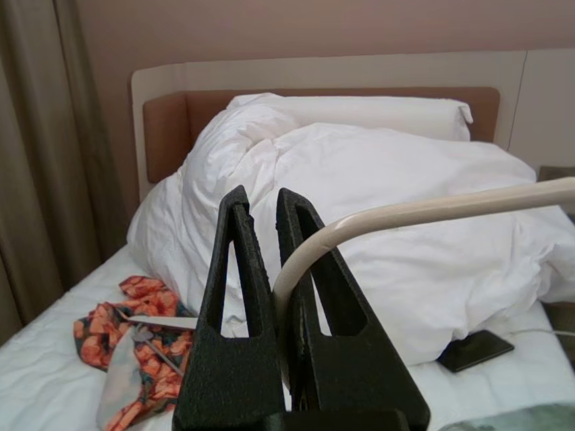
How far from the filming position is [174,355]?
867mm

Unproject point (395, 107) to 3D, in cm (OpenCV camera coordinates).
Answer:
(33.6, -34.3, 143.3)

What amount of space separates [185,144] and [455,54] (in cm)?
102.6

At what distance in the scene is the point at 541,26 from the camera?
1.447 metres

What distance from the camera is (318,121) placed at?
1.418 metres

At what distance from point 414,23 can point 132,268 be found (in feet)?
4.002

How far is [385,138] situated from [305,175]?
24.4cm

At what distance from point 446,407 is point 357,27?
125.6 centimetres

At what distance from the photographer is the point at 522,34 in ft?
4.807

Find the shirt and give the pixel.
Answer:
(542, 425)

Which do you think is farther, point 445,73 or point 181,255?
point 445,73

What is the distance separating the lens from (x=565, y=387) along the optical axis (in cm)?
89.7

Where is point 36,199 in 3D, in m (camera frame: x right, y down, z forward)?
(-1.003, -0.065, 1.618)

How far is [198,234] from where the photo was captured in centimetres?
99.5

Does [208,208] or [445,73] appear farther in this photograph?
[445,73]

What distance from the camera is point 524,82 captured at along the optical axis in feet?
4.911

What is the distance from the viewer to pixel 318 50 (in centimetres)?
162.0

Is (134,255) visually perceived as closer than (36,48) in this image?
Yes

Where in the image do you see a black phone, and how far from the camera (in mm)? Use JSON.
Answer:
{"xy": [476, 349], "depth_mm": 925}
